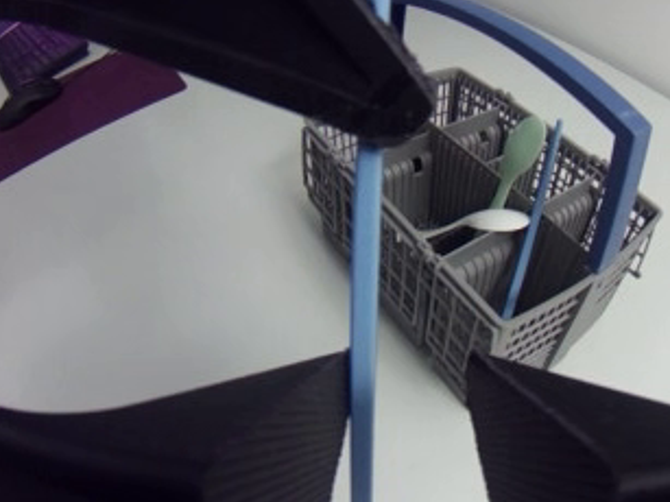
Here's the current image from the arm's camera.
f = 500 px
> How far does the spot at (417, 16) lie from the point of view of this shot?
756 mm
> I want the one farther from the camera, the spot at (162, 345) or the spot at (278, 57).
The spot at (162, 345)
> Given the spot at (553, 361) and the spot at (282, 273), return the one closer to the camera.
The spot at (553, 361)
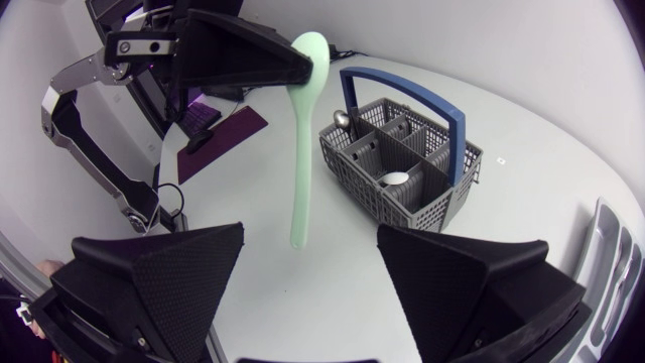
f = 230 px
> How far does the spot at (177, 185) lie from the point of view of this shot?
643 mm
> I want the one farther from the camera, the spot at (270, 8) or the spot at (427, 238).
The spot at (270, 8)
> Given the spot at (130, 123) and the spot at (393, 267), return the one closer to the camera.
The spot at (393, 267)
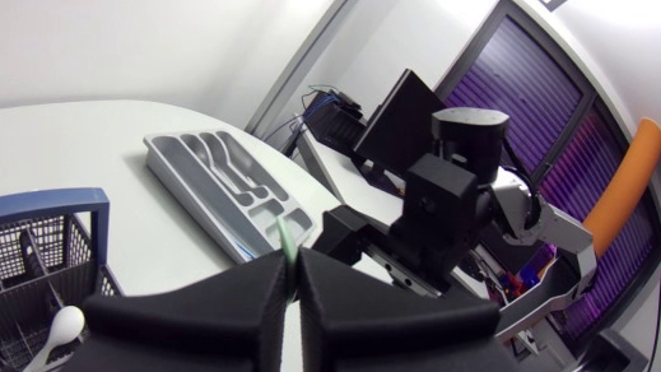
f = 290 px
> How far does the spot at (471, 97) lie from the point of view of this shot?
2024 mm
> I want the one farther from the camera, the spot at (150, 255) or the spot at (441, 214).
The spot at (150, 255)
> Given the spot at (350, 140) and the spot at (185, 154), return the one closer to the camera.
The spot at (185, 154)
